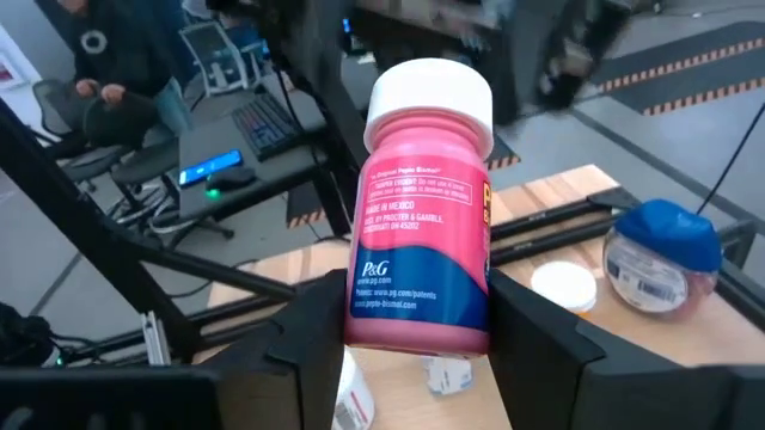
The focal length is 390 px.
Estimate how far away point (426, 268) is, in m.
0.087
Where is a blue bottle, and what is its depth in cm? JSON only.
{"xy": [660, 259], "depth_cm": 28.1}
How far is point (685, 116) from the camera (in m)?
2.311
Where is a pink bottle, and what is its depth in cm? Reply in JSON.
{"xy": [421, 227], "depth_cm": 9.1}
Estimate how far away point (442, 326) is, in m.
0.083
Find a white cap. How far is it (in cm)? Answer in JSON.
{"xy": [562, 283], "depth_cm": 29.1}
